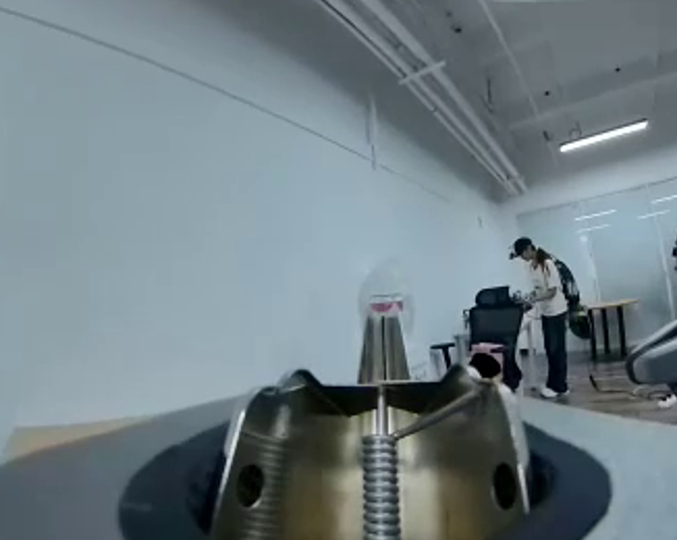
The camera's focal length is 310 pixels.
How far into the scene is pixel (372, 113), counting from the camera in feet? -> 7.7 feet
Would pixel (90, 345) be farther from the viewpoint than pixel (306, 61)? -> no
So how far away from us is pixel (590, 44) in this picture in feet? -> 8.6 feet
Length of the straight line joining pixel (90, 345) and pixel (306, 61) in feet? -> 6.5 feet
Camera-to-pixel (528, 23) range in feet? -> 8.1 feet
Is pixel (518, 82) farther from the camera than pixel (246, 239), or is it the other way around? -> pixel (518, 82)
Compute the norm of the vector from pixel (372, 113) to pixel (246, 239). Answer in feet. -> 5.5 feet
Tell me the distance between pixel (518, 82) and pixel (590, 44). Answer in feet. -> 3.7 feet
